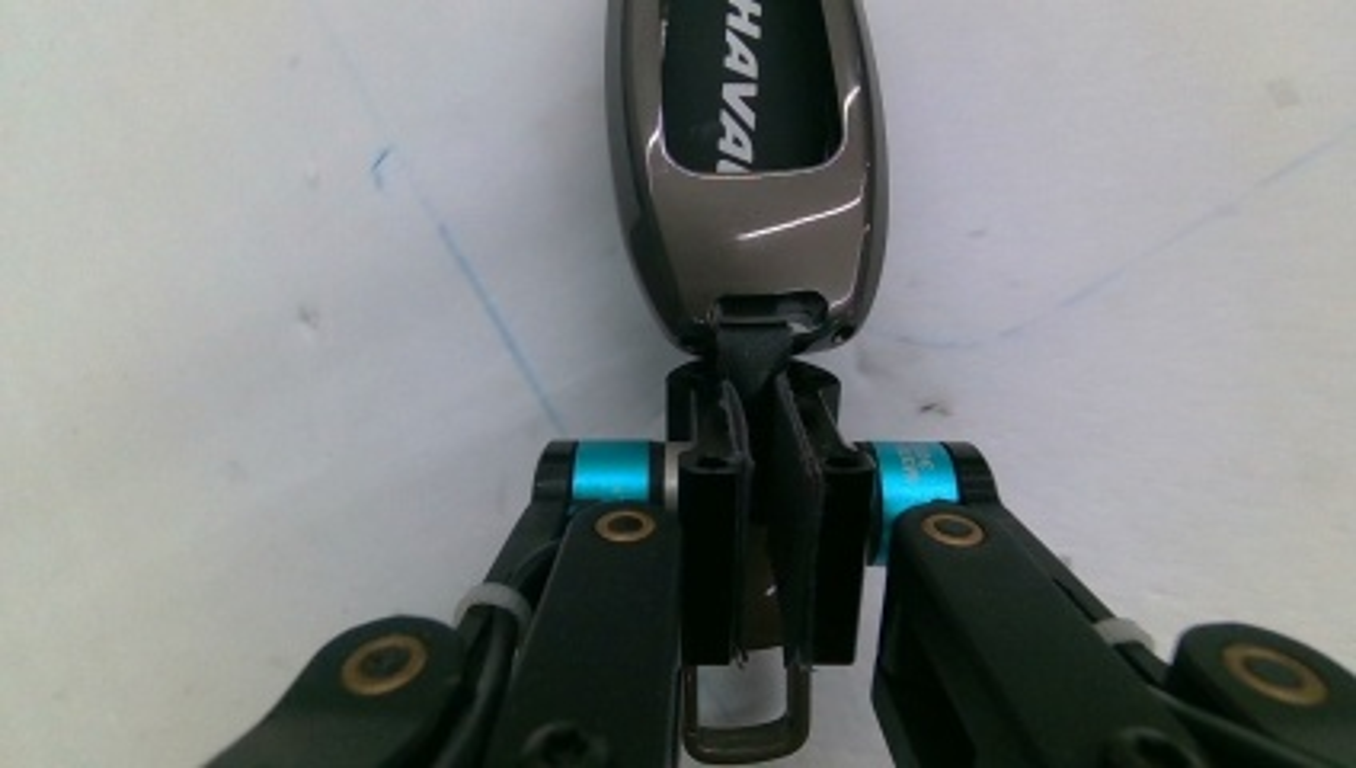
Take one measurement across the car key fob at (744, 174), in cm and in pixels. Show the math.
Physical size ≈ 3.6 cm
Opposite edges: (614, 178), (882, 170)
Size in the image = √((882 − 614)² + (178 − 170)²) = 268 px
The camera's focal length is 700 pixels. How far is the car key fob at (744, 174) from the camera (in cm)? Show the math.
Distance = focal length × physical size ÷ size in the image = 700 × 3.6 ÷ 268 = 9.4 cm
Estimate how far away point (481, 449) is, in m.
0.135
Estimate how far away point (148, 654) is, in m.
0.138
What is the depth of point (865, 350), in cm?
13.0
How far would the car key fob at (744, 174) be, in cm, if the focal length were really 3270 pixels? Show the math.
Distance = focal length × physical size ÷ size in the image = 3270 × 3.6 ÷ 268 = 43.9 cm
